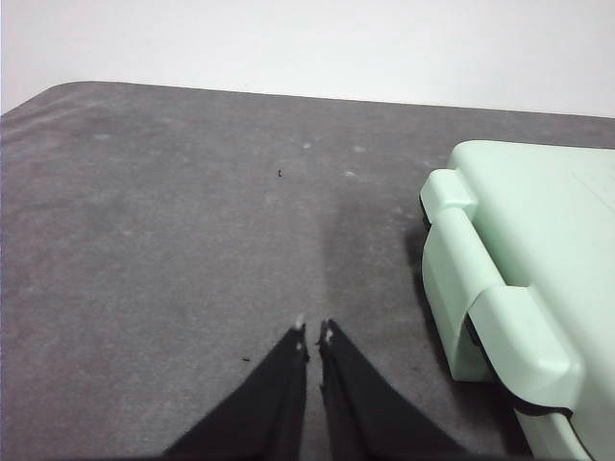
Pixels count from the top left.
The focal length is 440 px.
Which is closer: the point at 395,206, the flat cover @ 538,240?

The flat cover @ 538,240

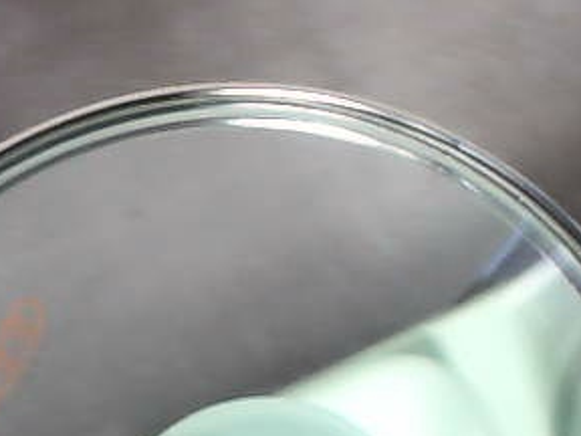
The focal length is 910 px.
Which is closer: the point at 309,124, the point at 388,323?

The point at 309,124

